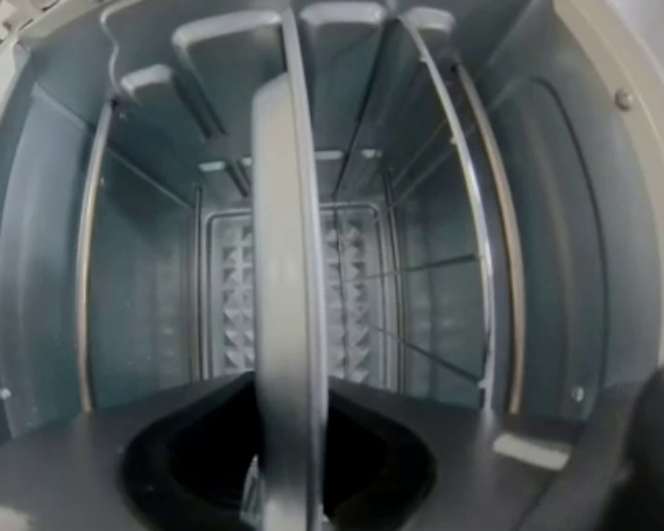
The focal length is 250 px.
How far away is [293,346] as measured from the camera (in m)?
0.078

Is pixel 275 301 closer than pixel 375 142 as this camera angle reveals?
Yes

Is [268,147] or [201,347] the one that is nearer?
[268,147]

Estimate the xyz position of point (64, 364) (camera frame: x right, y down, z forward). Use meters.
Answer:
(-0.114, 0.048, 0.065)

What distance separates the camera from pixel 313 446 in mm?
74

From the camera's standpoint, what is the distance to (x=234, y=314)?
248 mm

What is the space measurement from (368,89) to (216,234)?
211mm

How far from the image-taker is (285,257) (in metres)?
0.080

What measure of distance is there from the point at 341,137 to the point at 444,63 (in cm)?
7.8

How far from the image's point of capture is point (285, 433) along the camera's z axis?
76 mm

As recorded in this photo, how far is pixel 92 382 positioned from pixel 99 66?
143mm

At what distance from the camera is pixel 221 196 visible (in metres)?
0.222

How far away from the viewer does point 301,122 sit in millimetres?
81

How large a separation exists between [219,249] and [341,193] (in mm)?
144

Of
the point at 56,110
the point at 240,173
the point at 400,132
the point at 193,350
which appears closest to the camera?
the point at 56,110

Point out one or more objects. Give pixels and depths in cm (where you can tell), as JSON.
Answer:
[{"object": "baking tray", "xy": [290, 331], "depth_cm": 7.8}, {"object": "wire rack", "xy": [487, 270]}]

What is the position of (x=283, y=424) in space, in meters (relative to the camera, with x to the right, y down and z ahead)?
(-0.014, 0.055, 0.077)

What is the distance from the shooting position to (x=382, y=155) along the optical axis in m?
0.188
